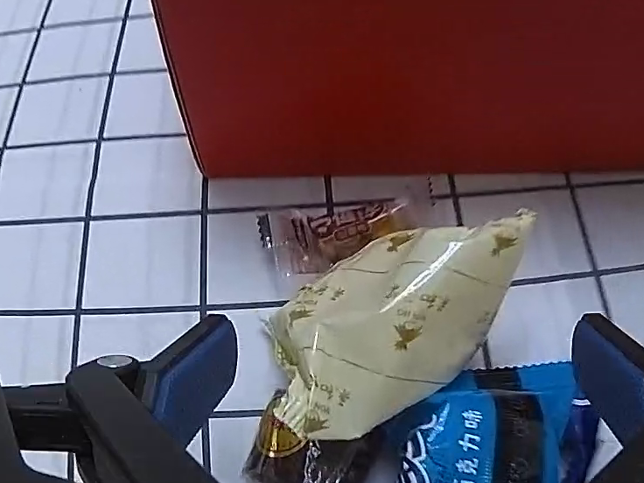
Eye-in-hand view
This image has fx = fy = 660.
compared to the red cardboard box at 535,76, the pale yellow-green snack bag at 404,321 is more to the left in this shot.
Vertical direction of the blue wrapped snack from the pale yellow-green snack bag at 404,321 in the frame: down
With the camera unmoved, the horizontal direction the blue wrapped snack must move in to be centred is left.
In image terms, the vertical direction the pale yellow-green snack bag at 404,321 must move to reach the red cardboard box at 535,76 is up.
